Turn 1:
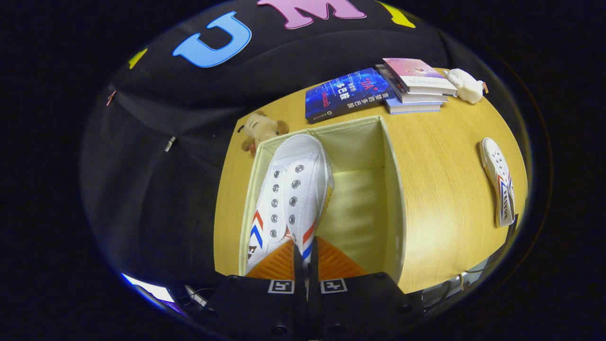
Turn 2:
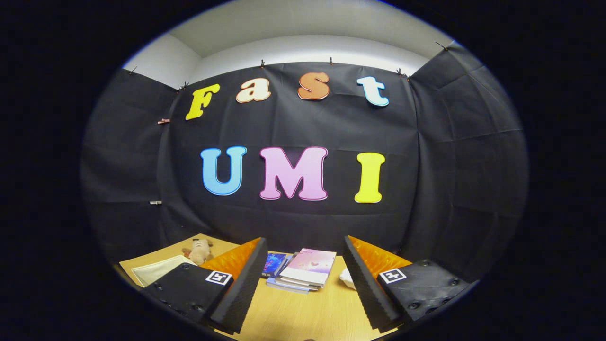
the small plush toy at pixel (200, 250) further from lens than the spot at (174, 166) no
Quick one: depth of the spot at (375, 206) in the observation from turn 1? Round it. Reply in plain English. Roughly 28 cm.
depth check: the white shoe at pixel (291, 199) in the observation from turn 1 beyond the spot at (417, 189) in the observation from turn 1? no
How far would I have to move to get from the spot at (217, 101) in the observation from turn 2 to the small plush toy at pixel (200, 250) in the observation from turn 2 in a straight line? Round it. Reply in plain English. It's about 112 cm.
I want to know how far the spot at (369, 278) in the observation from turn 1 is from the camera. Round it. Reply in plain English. Roughly 6 cm from the viewpoint.
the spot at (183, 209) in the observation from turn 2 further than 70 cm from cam yes
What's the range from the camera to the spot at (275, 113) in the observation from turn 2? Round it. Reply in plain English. Close to 85 cm.
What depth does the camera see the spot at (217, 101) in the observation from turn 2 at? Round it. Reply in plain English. About 88 cm.
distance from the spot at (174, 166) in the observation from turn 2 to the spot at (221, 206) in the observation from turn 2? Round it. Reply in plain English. About 59 cm apart.
